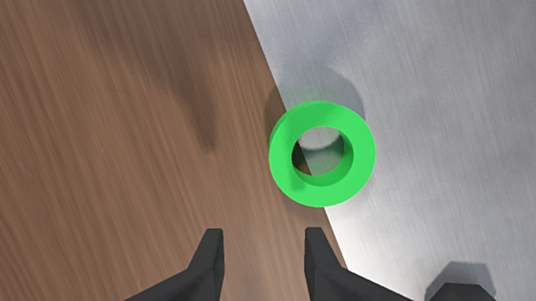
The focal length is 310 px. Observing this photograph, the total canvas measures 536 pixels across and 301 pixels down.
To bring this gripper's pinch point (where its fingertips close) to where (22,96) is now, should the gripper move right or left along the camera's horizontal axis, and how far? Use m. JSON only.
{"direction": "left", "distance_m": 0.132}

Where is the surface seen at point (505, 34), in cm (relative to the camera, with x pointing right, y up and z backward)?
(12.7, 6.2, -16.7)

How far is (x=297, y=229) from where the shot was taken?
190mm

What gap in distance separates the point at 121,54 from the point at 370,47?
133 mm

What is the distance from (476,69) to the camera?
170 millimetres

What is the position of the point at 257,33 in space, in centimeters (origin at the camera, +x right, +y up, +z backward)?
(-0.5, 6.1, -16.4)

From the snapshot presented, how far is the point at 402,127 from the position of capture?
17.6 centimetres

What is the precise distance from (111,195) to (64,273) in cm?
6.2

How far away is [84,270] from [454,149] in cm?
23.4

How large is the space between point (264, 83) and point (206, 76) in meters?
0.03

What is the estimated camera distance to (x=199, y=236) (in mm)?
190

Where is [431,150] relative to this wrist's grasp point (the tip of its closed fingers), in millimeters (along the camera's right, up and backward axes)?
(95, 44, -45)

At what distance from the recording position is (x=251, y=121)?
6.92 inches

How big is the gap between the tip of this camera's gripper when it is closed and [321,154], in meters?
0.07

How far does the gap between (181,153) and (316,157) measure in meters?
0.08

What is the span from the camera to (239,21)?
0.538 feet

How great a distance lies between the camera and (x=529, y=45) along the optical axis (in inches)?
6.62

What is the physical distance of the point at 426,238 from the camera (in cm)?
19.2

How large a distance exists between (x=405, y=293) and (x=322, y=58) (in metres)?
0.16

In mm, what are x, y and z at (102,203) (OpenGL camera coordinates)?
(-98, -31, -185)

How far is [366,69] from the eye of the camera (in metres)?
0.17
